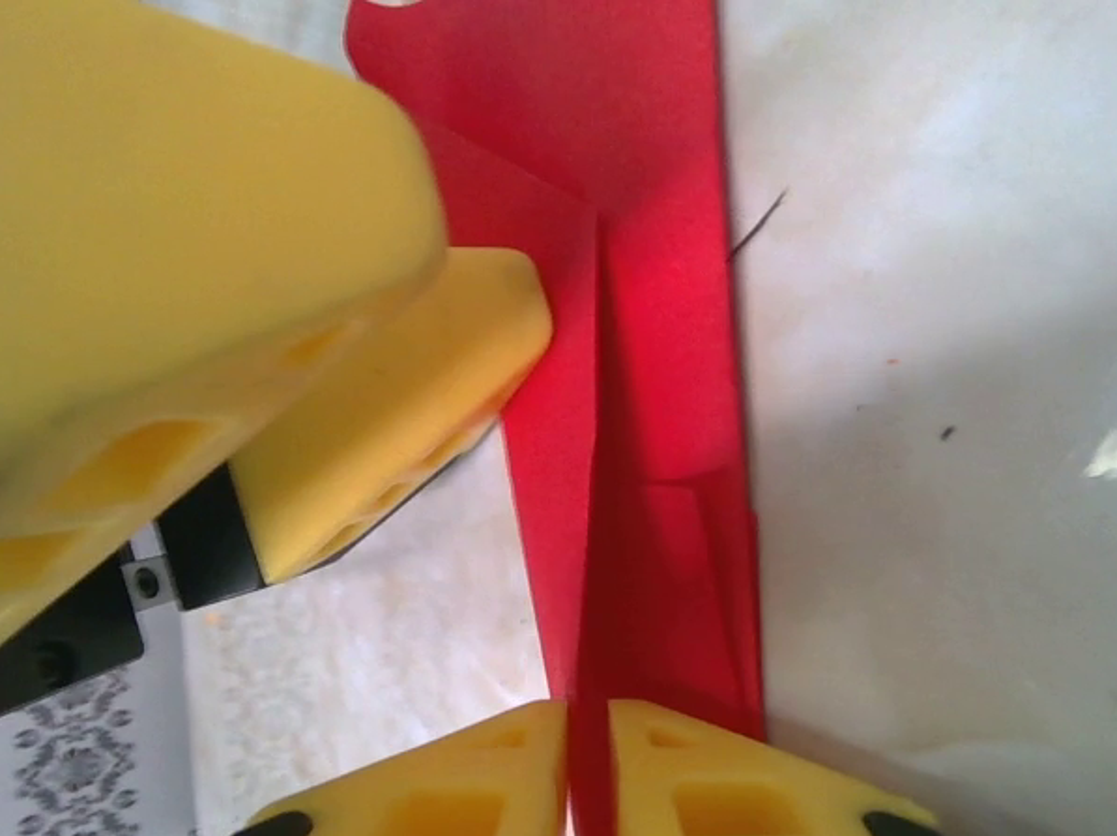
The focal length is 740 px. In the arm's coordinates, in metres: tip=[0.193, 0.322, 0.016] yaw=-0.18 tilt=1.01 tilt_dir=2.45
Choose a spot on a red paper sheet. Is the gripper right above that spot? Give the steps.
Red paper sheet: at (594, 94)
Where the gripper would land: (664, 713)
Offset right in the image ~ -0.008 m
Offset up in the image ~ 0.085 m
Image right, in the arm's axes = (cos(yaw), sin(yaw)) = (cos(-0.18), sin(-0.18)) = (0.984, -0.179)
Image up, in the arm's axes = (-sin(yaw), cos(yaw)) = (0.179, 0.984)
Move = offset right * image right + offset up * image up = -0.008 * (0.984, -0.179) + 0.085 * (0.179, 0.984) = (0.007, 0.085) m
Goal = tip + move = (0.193, 0.322) + (0.007, 0.085) = (0.200, 0.407) m
Length of the move = sqrt(0.007**2 + 0.085**2) = 0.085 m
Lined up (within 0.02 m)? 0.085 >= 0.02, so no
